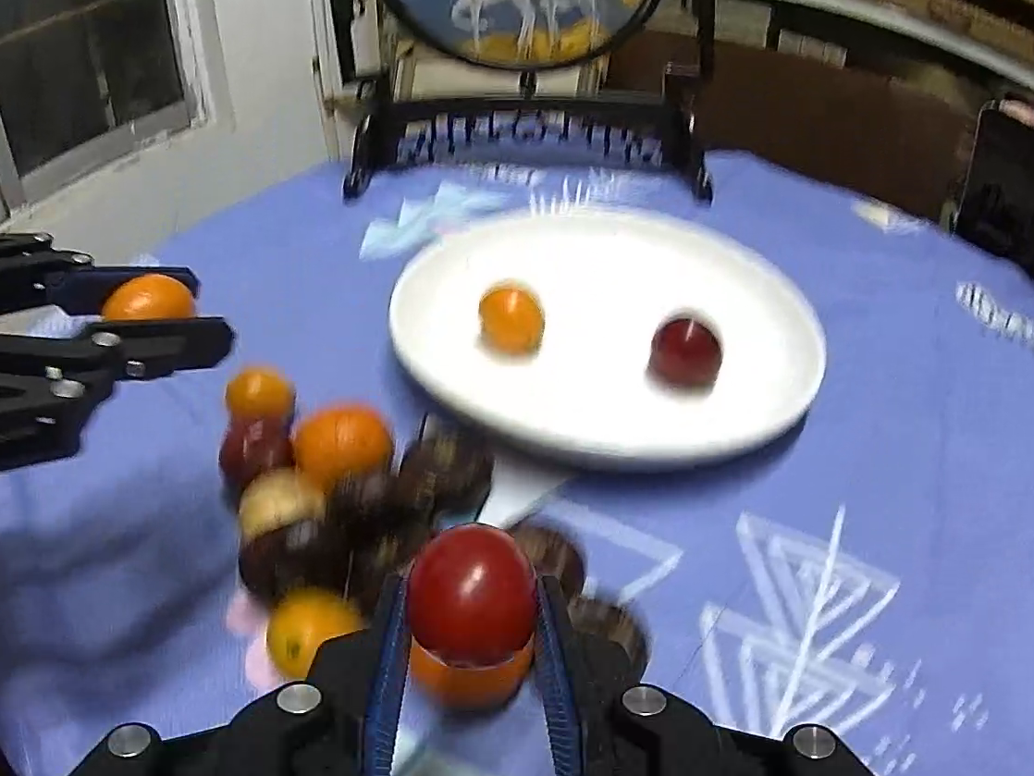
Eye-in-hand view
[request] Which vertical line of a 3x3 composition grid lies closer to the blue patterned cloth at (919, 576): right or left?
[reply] Right
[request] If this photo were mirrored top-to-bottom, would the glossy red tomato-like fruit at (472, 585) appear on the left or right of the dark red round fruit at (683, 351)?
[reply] Left
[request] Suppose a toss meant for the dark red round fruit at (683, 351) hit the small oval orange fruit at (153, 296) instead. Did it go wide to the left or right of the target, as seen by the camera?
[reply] Left
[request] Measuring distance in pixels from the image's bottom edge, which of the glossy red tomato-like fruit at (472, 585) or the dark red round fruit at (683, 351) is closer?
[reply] The glossy red tomato-like fruit
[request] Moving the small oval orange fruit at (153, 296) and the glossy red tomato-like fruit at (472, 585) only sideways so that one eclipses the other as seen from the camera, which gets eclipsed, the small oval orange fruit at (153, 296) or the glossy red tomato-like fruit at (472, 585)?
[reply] The small oval orange fruit
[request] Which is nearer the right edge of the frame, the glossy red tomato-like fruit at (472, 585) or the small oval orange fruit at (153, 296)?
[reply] The glossy red tomato-like fruit
